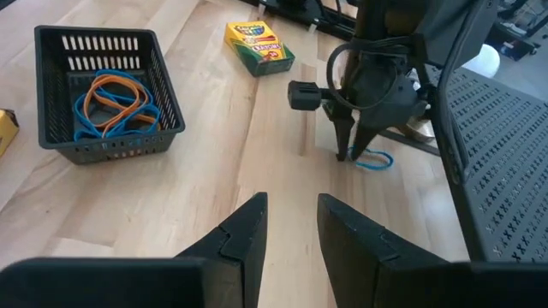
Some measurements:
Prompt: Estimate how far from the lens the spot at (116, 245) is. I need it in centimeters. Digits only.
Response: 23.9

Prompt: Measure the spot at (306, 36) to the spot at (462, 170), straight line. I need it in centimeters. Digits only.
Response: 40.7

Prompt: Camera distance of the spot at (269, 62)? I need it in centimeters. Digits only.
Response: 41.4

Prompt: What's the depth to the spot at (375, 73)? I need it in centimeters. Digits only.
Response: 29.6

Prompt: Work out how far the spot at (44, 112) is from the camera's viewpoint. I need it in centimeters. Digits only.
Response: 22.7

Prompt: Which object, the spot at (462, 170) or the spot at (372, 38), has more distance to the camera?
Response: spot at (372, 38)

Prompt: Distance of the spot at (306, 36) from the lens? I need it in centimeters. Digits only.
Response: 53.6

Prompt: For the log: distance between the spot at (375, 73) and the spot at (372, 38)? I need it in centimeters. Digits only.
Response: 3.6

